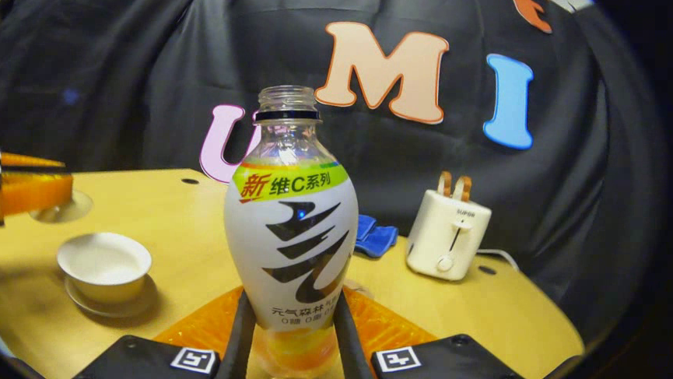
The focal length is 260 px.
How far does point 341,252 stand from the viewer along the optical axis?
0.326ft

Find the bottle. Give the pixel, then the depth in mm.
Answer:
[292,236], 85 mm

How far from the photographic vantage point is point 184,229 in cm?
39.6

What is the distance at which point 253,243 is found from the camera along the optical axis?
3.41 inches

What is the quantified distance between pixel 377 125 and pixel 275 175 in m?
0.641

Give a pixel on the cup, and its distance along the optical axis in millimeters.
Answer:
(105, 265), 189 millimeters

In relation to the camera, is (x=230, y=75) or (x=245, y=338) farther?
(x=230, y=75)

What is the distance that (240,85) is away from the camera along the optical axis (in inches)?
29.90

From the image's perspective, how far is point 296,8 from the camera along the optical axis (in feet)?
2.173

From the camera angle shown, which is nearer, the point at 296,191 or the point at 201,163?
the point at 296,191

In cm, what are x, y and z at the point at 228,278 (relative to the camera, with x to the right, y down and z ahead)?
(-13.8, 13.6, 28.9)

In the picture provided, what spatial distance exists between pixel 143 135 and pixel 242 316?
0.948m

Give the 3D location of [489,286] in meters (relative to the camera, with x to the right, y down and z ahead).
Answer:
(0.339, 0.234, 0.425)

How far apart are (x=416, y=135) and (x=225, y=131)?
609 mm

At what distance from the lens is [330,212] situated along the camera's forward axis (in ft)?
0.294

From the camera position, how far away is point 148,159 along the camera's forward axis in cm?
72.6

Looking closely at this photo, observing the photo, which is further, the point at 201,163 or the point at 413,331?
the point at 201,163

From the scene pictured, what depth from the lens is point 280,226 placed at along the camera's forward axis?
0.275ft

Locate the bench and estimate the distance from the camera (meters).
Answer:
(170, 219), 0.422 meters

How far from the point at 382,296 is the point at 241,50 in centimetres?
95.9
